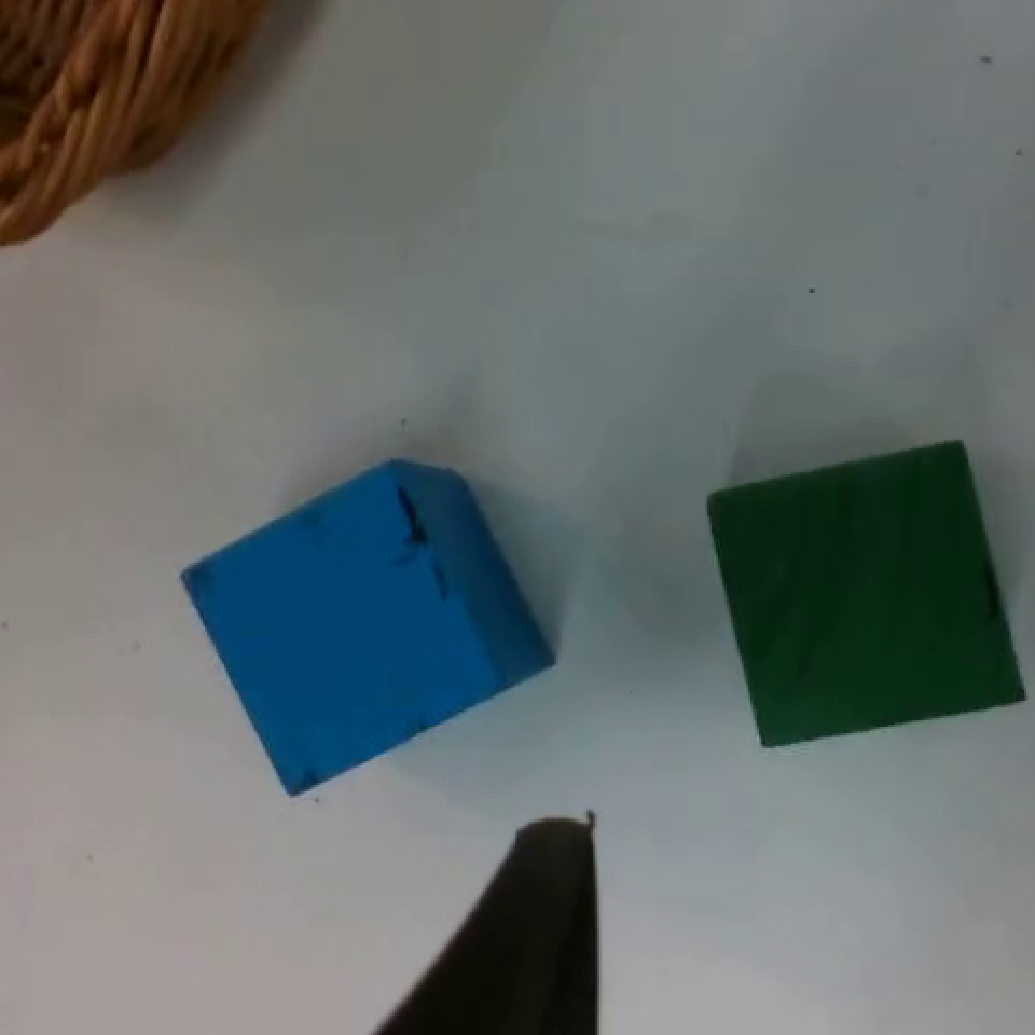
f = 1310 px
Jaw opening for the green cube at pixel (865, 594)?

4.8 cm.

Along the viewing direction, how far away is the blue cube at pixel (367, 626)?

25.3 cm.

